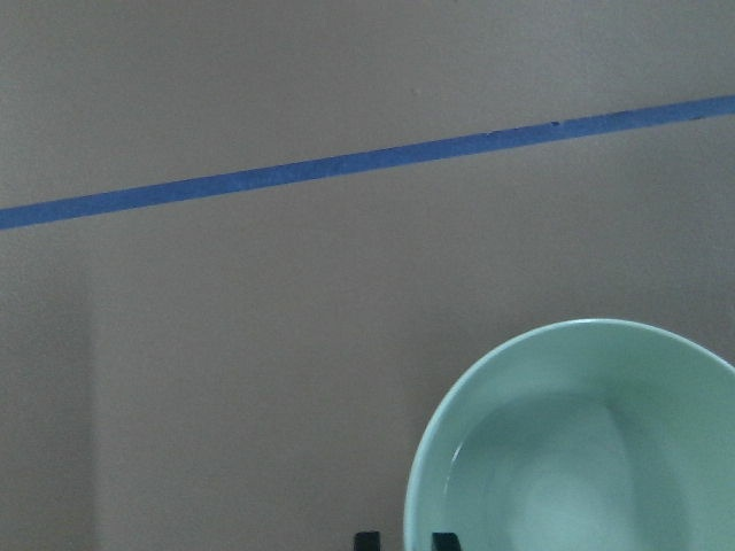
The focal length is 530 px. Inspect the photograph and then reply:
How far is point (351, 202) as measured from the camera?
0.752ft

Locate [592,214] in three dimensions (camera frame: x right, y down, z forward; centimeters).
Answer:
(9.6, -2.8, 22.8)

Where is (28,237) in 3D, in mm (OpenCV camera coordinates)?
(-143, -17, 224)

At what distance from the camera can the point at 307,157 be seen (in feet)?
0.78

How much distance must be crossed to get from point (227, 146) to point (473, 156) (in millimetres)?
109

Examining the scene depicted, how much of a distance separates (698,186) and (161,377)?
0.24 metres

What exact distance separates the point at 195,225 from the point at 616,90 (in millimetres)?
201

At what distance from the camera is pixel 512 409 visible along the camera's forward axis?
7.83 inches

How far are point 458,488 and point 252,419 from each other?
79 mm

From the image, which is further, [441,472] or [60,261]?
[60,261]

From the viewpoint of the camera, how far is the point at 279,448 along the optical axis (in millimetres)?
196

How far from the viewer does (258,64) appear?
253 millimetres

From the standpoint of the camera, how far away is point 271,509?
0.19 meters

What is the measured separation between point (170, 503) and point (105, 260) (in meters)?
0.10

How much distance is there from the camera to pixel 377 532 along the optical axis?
187mm

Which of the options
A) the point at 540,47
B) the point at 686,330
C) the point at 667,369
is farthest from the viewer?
the point at 540,47

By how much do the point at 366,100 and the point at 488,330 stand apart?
11.9 cm

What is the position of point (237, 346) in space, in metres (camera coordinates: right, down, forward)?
(-0.051, 0.026, 0.209)

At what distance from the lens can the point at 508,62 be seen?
25.4 centimetres

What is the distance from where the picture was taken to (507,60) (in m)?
0.25

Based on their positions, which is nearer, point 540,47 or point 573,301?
point 573,301

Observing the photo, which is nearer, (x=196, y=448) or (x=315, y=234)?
(x=196, y=448)

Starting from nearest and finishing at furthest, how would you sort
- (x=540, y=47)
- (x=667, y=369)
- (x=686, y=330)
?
(x=667, y=369) < (x=686, y=330) < (x=540, y=47)
